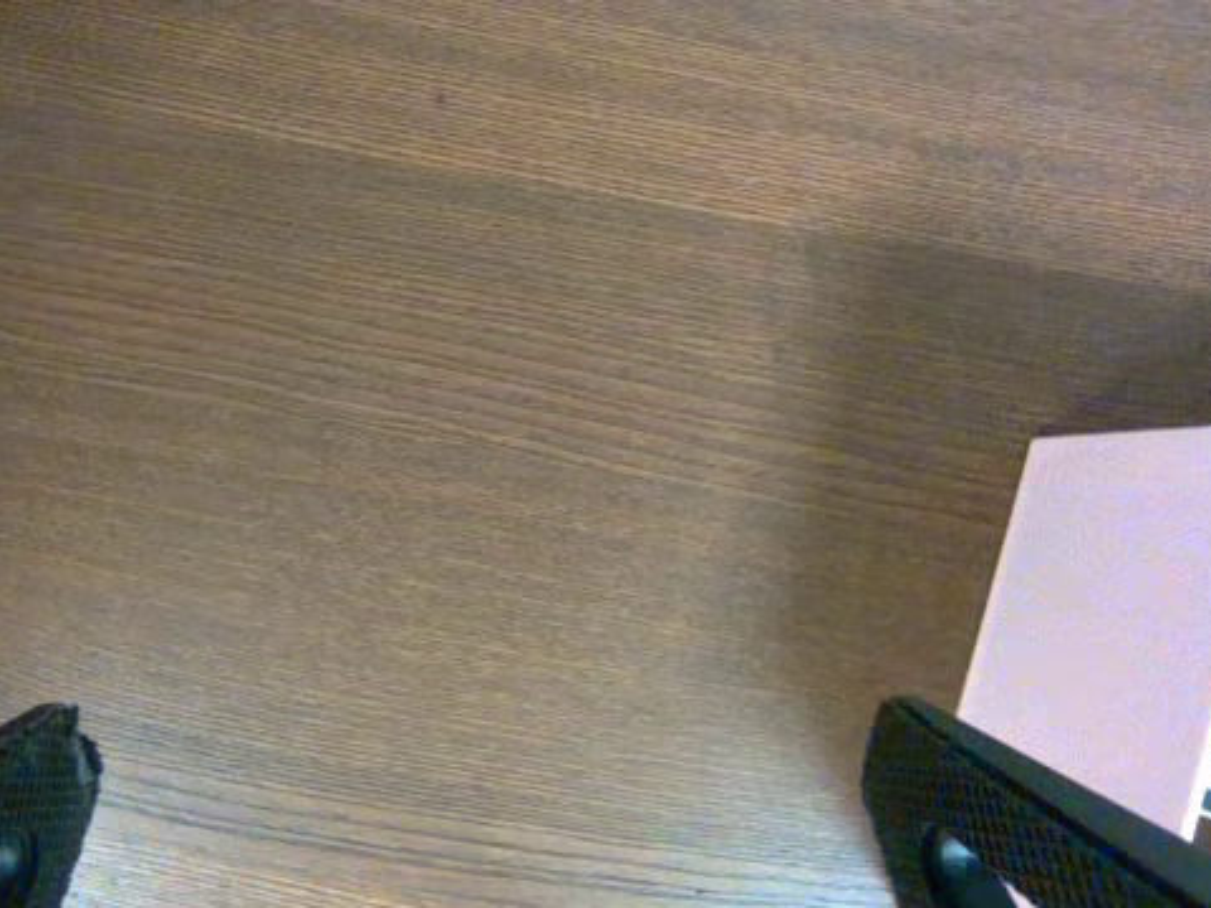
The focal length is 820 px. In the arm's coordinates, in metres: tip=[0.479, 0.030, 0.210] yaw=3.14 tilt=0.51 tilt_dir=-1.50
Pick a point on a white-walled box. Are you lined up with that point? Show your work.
White-walled box: pixel (1146, 518)
Going straight down, the gripper lands at: (506, 574)
Gap right in the image ≈ 0.187 m
Gap up in the image ≈ 0.024 m
Image right, in the arm's axes = (cos(yaw), sin(yaw)) = (cos(3.14), sin(3.14)) = (-1.000, 0.002)
Image up, in the arm's axes = (-sin(yaw), cos(yaw)) = (-0.002, -1.000)
Move = gap right * image right + gap up * image up = 0.187 * (-1.000, 0.002) + 0.024 * (-0.002, -1.000) = (-0.187, -0.024) m
Target = tip + move = (0.479, 0.030) + (-0.187, -0.024) = (0.292, 0.006) m
Length of the move = sqrt((-0.187)^2 + (-0.024)^2) = 0.189 m
Lined up (within 0.02 m)? 0.189 >= 0.02, so no
